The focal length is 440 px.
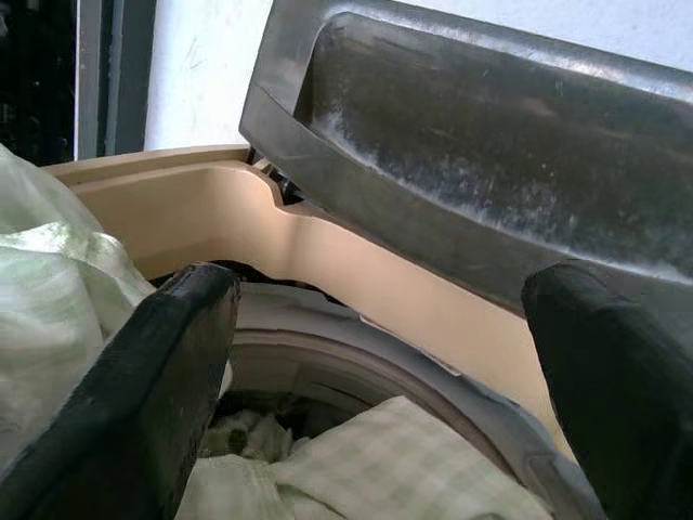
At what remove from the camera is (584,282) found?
86 mm

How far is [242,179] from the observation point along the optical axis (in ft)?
1.260

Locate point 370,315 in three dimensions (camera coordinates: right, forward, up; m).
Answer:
(0.019, 0.376, -0.054)

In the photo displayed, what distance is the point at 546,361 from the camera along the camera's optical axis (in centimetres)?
9.3

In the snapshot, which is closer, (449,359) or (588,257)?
(588,257)

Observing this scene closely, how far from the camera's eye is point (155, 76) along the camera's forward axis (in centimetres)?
68.7

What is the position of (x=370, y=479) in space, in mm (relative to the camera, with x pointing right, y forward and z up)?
(13, 249, -129)

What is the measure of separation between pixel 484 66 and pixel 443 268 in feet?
0.466

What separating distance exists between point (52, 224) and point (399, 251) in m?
0.236

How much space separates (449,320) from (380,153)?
0.460 ft

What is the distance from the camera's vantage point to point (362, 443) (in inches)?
10.97

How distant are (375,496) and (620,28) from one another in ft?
1.460

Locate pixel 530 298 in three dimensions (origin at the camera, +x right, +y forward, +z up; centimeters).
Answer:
(4.1, 10.0, -1.0)

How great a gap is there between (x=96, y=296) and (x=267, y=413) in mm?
287

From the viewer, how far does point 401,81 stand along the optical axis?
1.071 ft

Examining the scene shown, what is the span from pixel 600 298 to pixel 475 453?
0.780 ft

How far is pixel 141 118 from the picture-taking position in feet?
2.356

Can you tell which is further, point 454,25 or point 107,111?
point 107,111

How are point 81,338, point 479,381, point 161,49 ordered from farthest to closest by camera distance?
1. point 161,49
2. point 479,381
3. point 81,338

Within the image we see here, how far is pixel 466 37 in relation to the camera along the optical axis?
11.82 inches

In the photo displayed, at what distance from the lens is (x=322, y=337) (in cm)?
39.0

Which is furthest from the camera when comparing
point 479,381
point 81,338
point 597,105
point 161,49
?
point 161,49

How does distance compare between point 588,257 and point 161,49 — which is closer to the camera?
point 588,257
